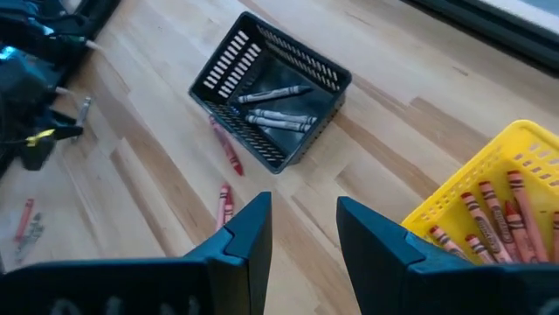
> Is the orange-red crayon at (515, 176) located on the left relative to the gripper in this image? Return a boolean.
false
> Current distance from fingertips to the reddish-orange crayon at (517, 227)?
around 199 millimeters
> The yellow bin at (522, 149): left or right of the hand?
right
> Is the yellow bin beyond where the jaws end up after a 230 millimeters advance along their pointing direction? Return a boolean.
false
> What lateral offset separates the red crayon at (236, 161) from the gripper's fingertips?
70 millimeters to the left
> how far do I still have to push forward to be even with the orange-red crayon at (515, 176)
around 106 millimeters
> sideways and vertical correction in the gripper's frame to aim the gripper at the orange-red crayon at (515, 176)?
171 millimeters to the right, then 36 millimeters down
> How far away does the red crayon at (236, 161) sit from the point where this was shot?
around 343 millimeters
